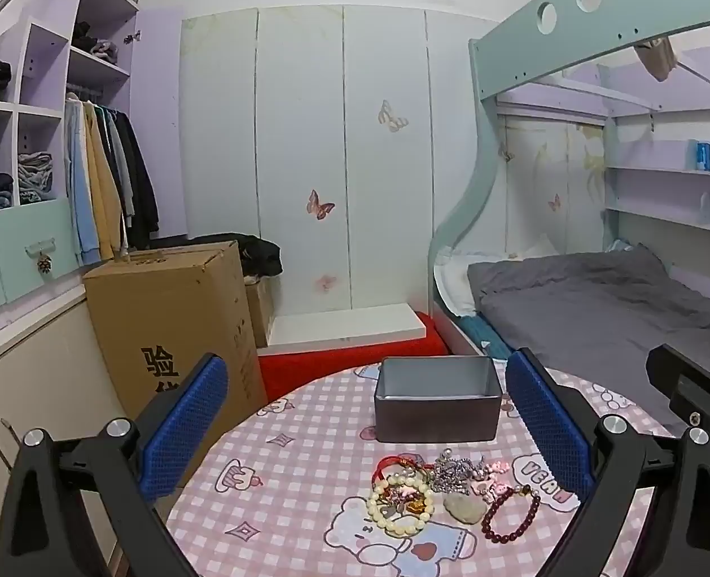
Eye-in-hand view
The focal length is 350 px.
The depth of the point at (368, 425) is 0.41 m.
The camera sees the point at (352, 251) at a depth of 1.56 m.
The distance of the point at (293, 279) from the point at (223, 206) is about 0.46 m.
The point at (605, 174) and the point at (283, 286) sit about 1.88 m from each other.
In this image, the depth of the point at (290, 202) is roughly 1.47 m.
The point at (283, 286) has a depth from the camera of 1.57 m.
